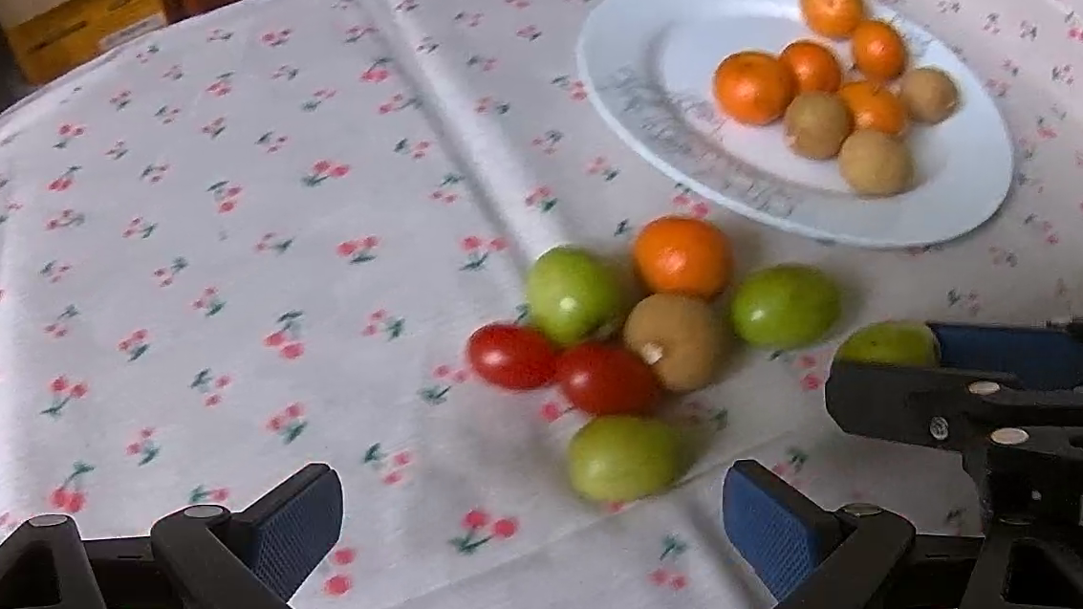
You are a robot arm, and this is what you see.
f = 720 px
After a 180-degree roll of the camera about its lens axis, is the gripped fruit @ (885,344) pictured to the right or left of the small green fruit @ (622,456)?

left

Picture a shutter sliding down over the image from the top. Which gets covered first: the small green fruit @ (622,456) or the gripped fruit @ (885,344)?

the gripped fruit

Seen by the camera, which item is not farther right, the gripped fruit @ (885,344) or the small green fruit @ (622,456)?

the small green fruit

